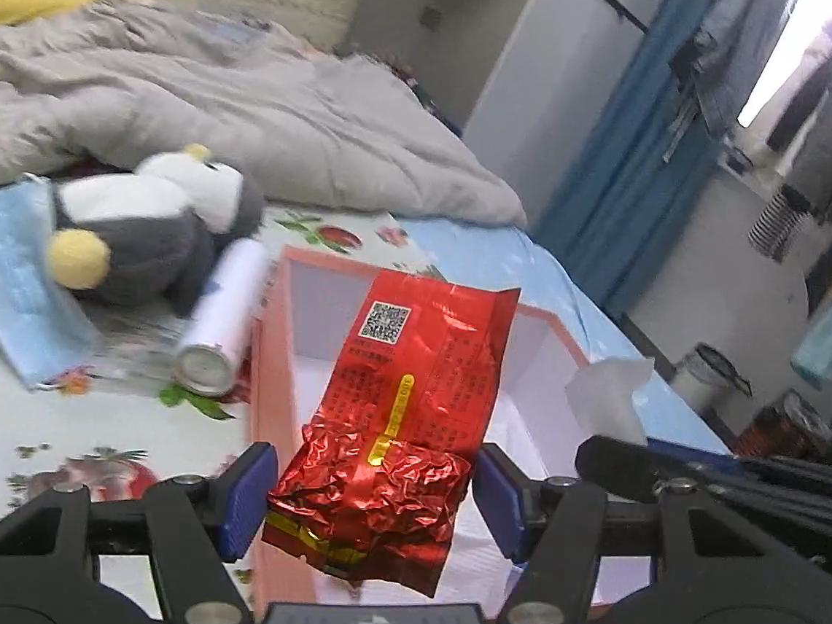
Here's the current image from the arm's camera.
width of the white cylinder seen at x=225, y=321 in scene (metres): 0.054
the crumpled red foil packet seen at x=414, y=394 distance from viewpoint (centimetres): 15.4
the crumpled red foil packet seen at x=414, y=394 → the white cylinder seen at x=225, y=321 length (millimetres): 347
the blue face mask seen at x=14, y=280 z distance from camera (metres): 0.401
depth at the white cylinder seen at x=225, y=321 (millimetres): 469
